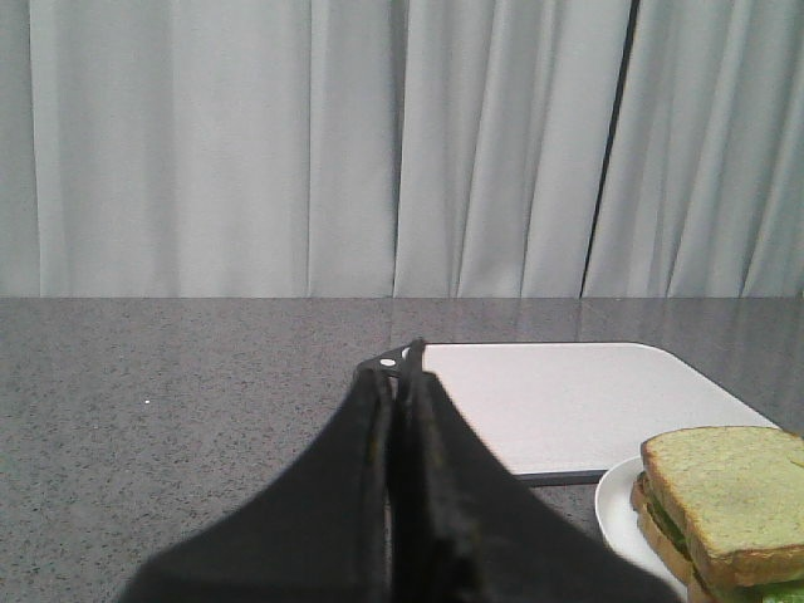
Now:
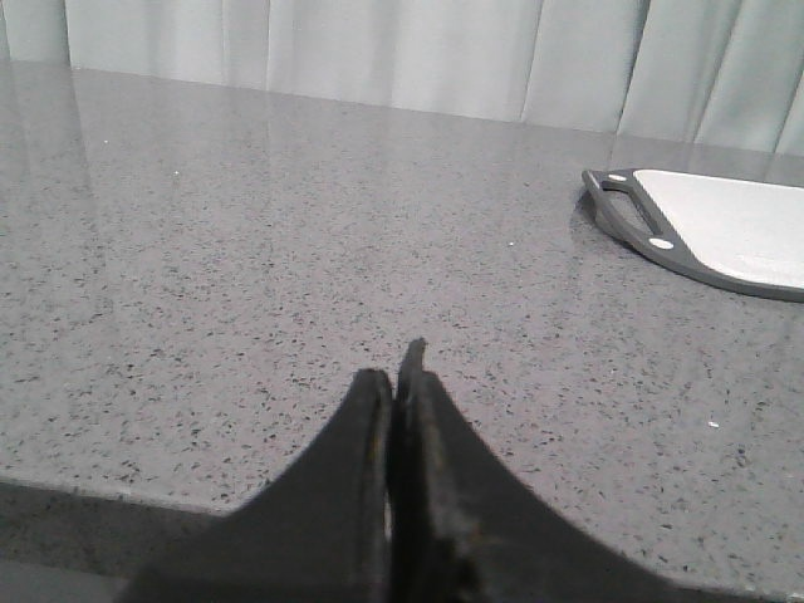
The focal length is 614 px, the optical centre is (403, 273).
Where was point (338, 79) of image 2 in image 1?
[120, 278]
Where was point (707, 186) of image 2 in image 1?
[462, 357]
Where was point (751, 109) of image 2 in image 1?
[496, 265]
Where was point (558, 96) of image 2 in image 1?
[337, 271]
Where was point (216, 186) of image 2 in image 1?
out of view
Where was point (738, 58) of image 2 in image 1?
[477, 228]
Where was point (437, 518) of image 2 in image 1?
on the gripper
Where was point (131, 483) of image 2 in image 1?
out of view
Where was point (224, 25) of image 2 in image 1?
out of view
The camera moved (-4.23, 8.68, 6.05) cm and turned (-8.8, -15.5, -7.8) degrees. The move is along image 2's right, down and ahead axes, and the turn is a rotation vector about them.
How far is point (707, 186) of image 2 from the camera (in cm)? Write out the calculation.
Match in image 1: (462, 357)
Lens distortion: small
Without the rotation = (462, 357) rotated by (8.8, 15.5, 7.8) degrees = (630, 284)
Parallax in y = 284 - 186 = 98 px
Pixels from centre = 284 - 273 = 11 px
Depth = (focal length · move down - pixels from centre · move ahead) / parallax = (614 · 8.68 - 11 · 6.05) / 98 = (5329.52 - 66.55) / 98 = 5262.97 / 98 = 53.7 cm
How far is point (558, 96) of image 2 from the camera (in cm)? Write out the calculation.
Match in image 1: (337, 271)
Lens distortion: small
Without the rotation = (337, 271) rotated by (8.8, 15.5, 7.8) degrees = (512, 178)
Parallax in y = 178 - 96 = 82 px
Pixels from centre = 178 - 273 = -95 px
Depth = (focal length · move down - pixels from centre · move ahead) / parallax = (614 · 8.68 - (-95) · 6.05) / 82 = (5329.52 - (-574.75)) / 82 = 5904.27 / 82 = 72.0 cm
